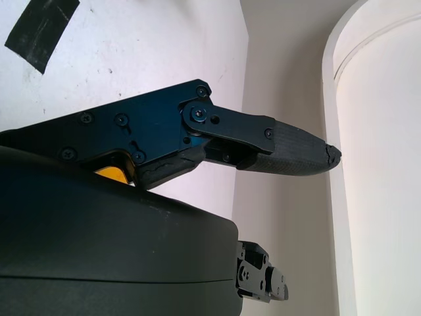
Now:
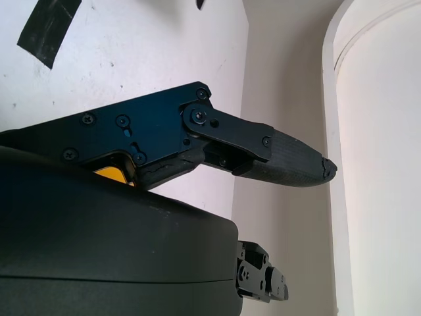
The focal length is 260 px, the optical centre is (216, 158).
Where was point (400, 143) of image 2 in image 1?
[401, 156]
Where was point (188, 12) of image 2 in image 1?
[190, 21]
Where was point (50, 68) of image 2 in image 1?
[42, 72]
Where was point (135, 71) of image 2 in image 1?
[134, 78]
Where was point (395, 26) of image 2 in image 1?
[392, 40]
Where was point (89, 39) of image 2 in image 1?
[87, 43]
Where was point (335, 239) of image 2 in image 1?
[338, 255]
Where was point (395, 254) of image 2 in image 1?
[399, 271]
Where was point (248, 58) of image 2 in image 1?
[248, 69]
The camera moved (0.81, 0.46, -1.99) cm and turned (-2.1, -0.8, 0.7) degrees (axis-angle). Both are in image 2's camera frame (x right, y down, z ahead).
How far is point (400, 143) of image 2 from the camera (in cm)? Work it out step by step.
Match in image 1: (401, 156)
Lens distortion: small
Without the rotation = (401, 156) rotated by (2.1, 0.8, -0.7) degrees = (407, 144)
Parallax in x = 407 - 400 = 7 px, too small to triangulate
Depth ~ 86.8 cm
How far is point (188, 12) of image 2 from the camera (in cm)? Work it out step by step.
Match in image 1: (190, 21)
Lens distortion: small
Without the rotation = (190, 21) rotated by (2.1, 0.8, -0.7) degrees = (191, 9)
Parallax in x = 191 - 188 = 3 px, too small to triangulate
Depth ~ 47.7 cm
